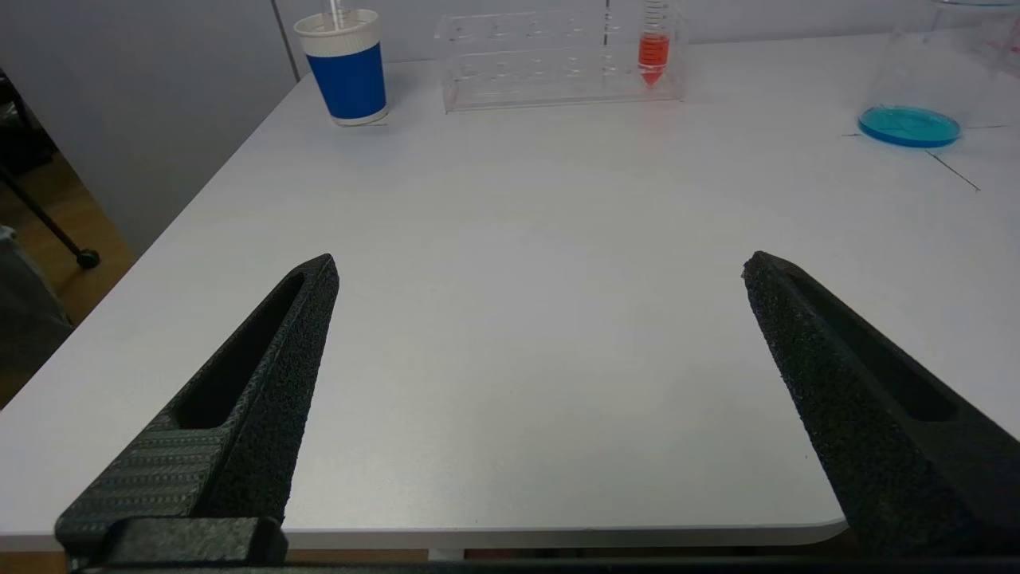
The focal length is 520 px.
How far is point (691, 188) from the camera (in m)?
0.383
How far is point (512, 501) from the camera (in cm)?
21.4
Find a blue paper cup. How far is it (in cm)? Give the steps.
Pixel: (341, 49)
Endpoints: (313, 72), (382, 64)
Size in pixels = sqrt((382 - 313)^2 + (72 - 64)^2) = 69 px
Physical size ≈ 6.5 cm
Depth = focal length * physical size / size in pixels = 520 * 6.5 / 69 = 49.0 cm
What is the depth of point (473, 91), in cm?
53.7
